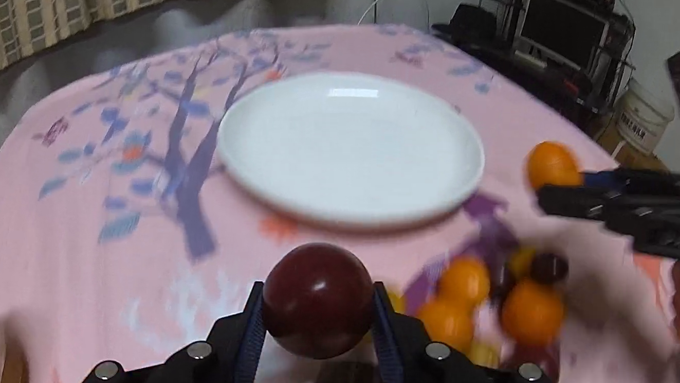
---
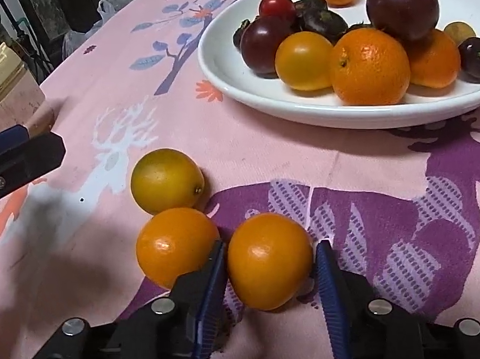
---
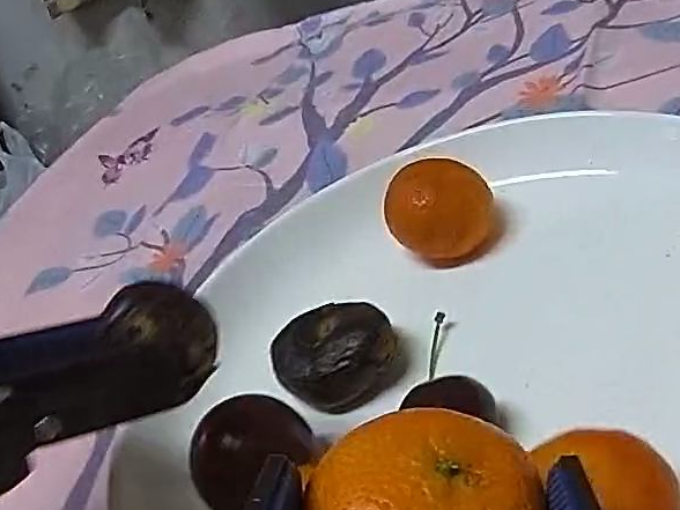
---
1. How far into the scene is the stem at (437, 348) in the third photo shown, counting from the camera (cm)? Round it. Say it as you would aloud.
Twenty-six centimetres.
